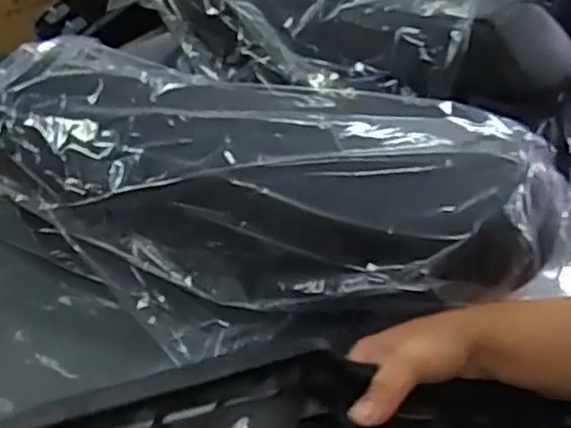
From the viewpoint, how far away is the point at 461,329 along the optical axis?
0.49 metres

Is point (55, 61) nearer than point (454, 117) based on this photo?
No

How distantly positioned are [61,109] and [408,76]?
1.066 feet

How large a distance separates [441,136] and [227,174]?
0.17 meters

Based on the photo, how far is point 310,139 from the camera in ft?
1.90

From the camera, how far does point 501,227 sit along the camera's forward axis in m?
0.50

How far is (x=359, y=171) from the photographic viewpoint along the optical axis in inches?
21.35

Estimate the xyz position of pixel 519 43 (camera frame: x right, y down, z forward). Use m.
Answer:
(0.214, -0.158, 0.649)

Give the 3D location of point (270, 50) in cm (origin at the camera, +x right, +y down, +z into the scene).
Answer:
(-1.8, -17.9, 74.9)

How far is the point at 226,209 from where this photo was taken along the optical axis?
55.5 cm

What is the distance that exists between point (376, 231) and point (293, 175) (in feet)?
0.26

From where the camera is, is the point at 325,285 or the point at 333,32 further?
the point at 333,32

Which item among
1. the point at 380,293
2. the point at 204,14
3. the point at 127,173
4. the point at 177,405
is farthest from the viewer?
the point at 204,14

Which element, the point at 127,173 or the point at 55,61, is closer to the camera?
the point at 127,173

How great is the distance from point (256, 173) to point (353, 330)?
0.515 feet

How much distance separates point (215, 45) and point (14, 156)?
1.076 feet

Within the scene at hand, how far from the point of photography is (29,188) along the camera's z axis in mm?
618

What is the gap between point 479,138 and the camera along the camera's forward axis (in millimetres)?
555

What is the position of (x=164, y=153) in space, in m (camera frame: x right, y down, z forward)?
(-0.104, -0.052, 0.583)

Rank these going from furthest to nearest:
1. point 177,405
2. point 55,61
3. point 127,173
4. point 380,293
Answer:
point 55,61
point 127,173
point 380,293
point 177,405

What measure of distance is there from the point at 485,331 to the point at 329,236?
0.414ft

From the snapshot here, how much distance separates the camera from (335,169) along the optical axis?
0.55 metres

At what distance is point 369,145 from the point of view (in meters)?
0.56
